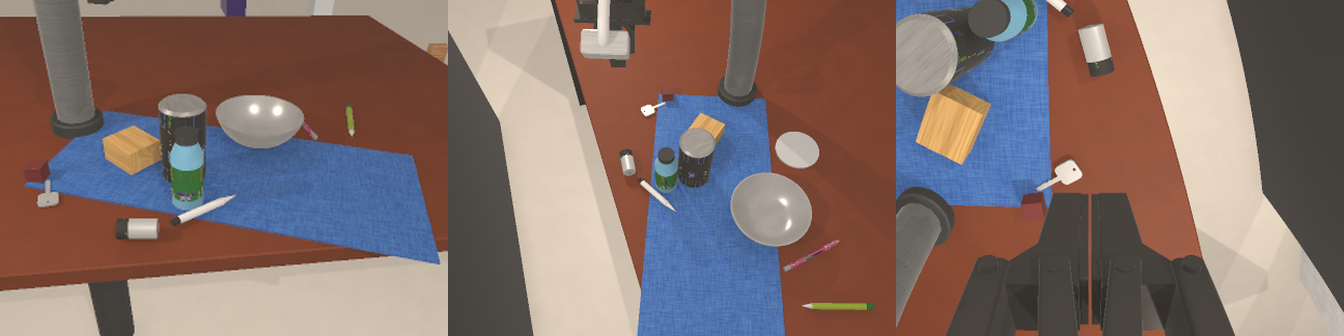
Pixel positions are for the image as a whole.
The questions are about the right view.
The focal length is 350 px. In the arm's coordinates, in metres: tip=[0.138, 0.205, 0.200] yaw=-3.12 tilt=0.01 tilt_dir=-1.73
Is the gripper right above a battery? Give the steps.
Battery: pixel (1096, 50)
Going straight down, the gripper lands at: (1089, 63)
Gap right in the image ≈ 0.006 m
Gap up in the image ≈ 0.014 m
Image right, in the arm's axes = (cos(yaw), sin(yaw)) = (cos(-3.12), sin(-3.12)) = (-1.000, -0.022)
Image up, in the arm's axes = (-sin(yaw), cos(yaw)) = (0.022, -1.000)
Move = gap right × image right + gap up × image up = 0.006 × (-1.000, -0.022) + 0.014 × (0.022, -1.000) = (-0.006, -0.014) m
New position = tip + move = (0.138, 0.205) + (-0.006, -0.014) = (0.132, 0.191) m
Distance to move = √((-0.006)² + (-0.014)²) = 0.015 m
Lined up (within 0.02 m)? 0.015 < 0.02, so yes
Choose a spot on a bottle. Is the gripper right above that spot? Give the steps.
Bottle: pixel (1001, 15)
Going straight down, the gripper lands at: (1089, 63)
Gap right in the image ≈ -0.064 m
Gap up in the image ≈ 0.055 m
Image right, in the arm's axes = (cos(yaw), sin(yaw)) = (cos(-3.12), sin(-3.12)) = (-1.000, -0.022)
Image up, in the arm's axes = (-sin(yaw), cos(yaw)) = (0.022, -1.000)
Move = gap right × image right + gap up × image up = -0.064 × (-1.000, -0.022) + 0.055 × (0.022, -1.000) = (0.065, -0.054) m
New position = tip + move = (0.138, 0.205) + (0.065, -0.054) = (0.203, 0.151) m
Distance to move = √(0.065² + (-0.054)²) = 0.085 m
Lined up (within 0.02 m)? 0.085 ≥ 0.02, so no
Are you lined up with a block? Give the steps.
Block: pixel (952, 122)
Going straight down, the gripper lands at: (1089, 63)
Gap right in the image ≈ -0.145 m
Gap up in the image ≈ -0.053 m
Image right, in the arm's axes = (cos(yaw), sin(yaw)) = (cos(-3.12), sin(-3.12)) = (-1.000, -0.022)
Image up, in the arm's axes = (-sin(yaw), cos(yaw)) = (0.022, -1.000)
Move = gap right × image right + gap up × image up = -0.145 × (-1.000, -0.022) + (-0.053) × (0.022, -1.000) = (0.144, 0.056) m
New position = tip + move = (0.138, 0.205) + (0.144, 0.056) = (0.282, 0.261) m
Distance to move = √(0.144² + 0.056²) = 0.155 m
Lined up (within 0.02 m)? 0.155 ≥ 0.02, so no
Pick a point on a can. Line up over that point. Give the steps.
Can: pixel (933, 51)
Going straight down, the gripper lands at: (1089, 63)
Gap right in the image ≈ -0.115 m
Gap up in the image ≈ 0.034 m
Image right, in the arm's axes = (cos(yaw), sin(yaw)) = (cos(-3.12), sin(-3.12)) = (-1.000, -0.022)
Image up, in the arm's axes = (-sin(yaw), cos(yaw)) = (0.022, -1.000)
Move = gap right × image right + gap up × image up = -0.115 × (-1.000, -0.022) + 0.034 × (0.022, -1.000) = (0.116, -0.031) m
New position = tip + move = (0.138, 0.205) + (0.116, -0.031) = (0.254, 0.174) m
Distance to move = √(0.116² + (-0.031)²) = 0.120 m
Lined up before the move (within 0.02 m)? 0.120 ≥ 0.02, so no
